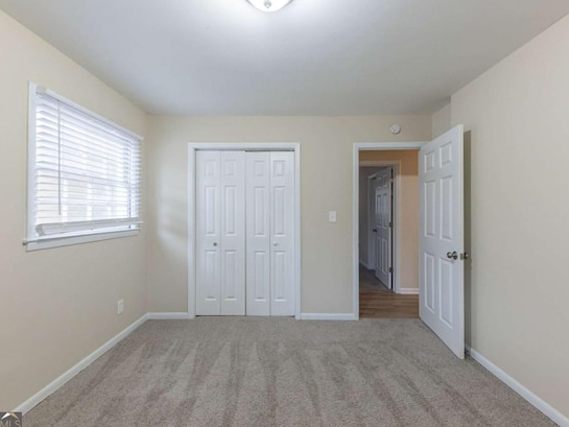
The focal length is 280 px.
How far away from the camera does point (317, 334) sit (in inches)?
112

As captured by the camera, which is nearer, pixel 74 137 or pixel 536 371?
pixel 536 371

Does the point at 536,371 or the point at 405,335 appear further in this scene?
the point at 405,335

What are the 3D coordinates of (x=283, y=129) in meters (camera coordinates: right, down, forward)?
(-0.01, -0.98, 3.24)

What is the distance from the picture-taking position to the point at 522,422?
1640mm

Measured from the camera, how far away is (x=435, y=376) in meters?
2.09

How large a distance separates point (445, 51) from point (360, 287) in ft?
11.8

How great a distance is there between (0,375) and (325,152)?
3.11 meters

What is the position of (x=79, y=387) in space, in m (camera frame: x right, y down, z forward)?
(-1.45, 1.24, 2.00)

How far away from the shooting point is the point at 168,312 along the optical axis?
326 centimetres

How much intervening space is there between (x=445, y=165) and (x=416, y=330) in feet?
5.67

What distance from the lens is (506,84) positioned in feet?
6.56

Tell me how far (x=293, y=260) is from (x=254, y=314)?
0.81m

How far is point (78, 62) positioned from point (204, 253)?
2118 millimetres

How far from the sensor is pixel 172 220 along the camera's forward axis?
128 inches

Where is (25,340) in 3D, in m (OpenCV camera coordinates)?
(-1.62, 0.80, 1.76)

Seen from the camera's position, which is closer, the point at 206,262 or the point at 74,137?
the point at 74,137

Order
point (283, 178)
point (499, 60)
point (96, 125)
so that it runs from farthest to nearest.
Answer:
1. point (283, 178)
2. point (96, 125)
3. point (499, 60)

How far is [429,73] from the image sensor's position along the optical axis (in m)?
2.22

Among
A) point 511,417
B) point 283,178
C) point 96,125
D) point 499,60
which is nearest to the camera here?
point 511,417

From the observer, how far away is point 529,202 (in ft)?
5.98

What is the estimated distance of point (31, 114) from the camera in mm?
1784

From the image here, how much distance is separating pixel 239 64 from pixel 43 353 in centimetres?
244
